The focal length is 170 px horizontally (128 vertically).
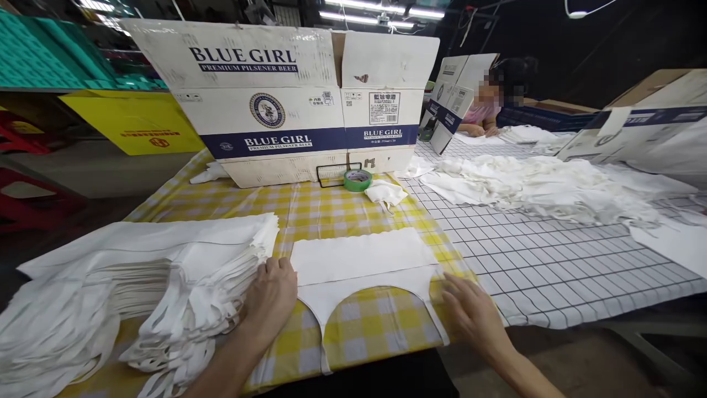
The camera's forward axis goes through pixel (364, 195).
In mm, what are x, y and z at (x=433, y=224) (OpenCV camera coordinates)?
(191, 109, 487)

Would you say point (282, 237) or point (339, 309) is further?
point (282, 237)

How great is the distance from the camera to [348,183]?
23.13 inches

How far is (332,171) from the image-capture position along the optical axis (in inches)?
23.93

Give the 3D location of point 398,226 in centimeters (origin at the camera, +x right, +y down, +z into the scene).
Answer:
(9.1, 11.6, 47.5)

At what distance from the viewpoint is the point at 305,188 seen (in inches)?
23.46

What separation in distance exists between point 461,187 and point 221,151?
752 millimetres

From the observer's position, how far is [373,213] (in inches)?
20.11

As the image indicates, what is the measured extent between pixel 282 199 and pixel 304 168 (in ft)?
0.49

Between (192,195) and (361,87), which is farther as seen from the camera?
(192,195)

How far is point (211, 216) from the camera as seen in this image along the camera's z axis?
1.540 feet

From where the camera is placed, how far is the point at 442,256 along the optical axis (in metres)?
0.41

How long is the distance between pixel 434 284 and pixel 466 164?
560mm

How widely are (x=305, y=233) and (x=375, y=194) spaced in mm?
248

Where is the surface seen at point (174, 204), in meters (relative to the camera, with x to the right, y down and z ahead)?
(-0.550, 0.037, 0.503)

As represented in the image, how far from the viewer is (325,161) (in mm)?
561

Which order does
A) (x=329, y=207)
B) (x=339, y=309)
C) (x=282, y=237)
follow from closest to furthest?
(x=339, y=309) → (x=282, y=237) → (x=329, y=207)

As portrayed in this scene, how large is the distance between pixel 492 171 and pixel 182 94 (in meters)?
0.94

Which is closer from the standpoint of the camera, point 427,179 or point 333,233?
point 333,233

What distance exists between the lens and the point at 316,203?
0.54 metres

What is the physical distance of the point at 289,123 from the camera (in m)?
0.46

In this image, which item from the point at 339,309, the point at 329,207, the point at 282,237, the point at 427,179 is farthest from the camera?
the point at 427,179

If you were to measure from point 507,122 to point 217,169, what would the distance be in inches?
101.08
